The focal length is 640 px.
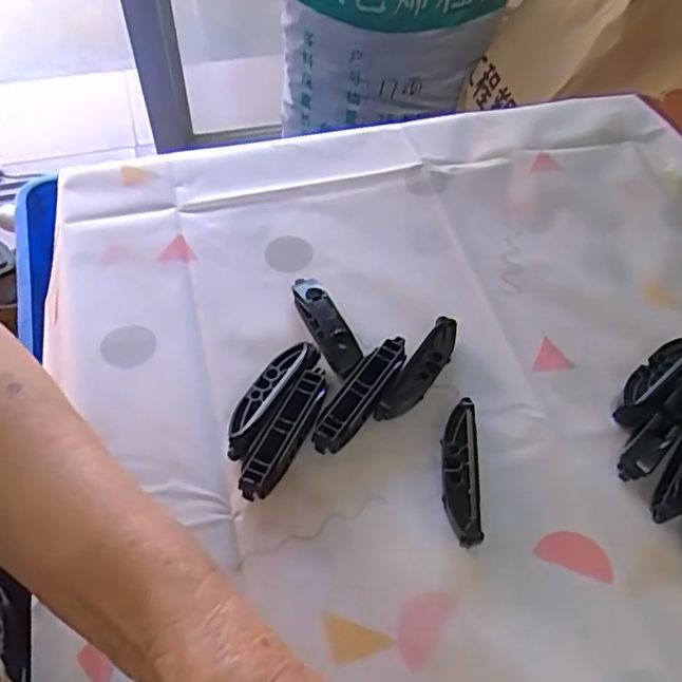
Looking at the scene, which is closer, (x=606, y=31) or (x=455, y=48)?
(x=606, y=31)

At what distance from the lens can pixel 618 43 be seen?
0.675 meters

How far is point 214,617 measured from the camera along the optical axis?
21.3 centimetres

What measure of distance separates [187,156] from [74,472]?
304mm

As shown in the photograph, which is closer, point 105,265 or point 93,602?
point 93,602

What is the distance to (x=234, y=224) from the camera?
0.443 metres

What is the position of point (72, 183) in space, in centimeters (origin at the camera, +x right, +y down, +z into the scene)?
(-19.3, -11.4, 46.0)

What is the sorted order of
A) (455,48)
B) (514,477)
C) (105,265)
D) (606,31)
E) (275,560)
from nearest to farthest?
(275,560), (514,477), (105,265), (606,31), (455,48)

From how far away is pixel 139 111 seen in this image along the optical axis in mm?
1444

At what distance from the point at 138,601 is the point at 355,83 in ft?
2.783

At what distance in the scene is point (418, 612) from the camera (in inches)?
12.12

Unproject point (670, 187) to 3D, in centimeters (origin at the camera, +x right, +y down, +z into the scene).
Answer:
(24.5, -11.4, 47.5)

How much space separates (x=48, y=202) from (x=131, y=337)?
59.2cm

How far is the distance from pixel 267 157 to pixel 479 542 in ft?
1.016

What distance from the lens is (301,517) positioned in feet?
1.082

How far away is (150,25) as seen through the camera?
1038 millimetres

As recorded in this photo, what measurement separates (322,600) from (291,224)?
251 millimetres

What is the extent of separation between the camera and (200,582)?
22.1 cm

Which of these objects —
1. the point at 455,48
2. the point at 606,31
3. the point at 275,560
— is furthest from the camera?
the point at 455,48

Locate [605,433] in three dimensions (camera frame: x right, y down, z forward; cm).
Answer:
(15.1, 5.3, 36.5)

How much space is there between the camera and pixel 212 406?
14.21 inches

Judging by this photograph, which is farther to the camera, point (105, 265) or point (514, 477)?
point (105, 265)

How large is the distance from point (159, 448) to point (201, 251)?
148mm
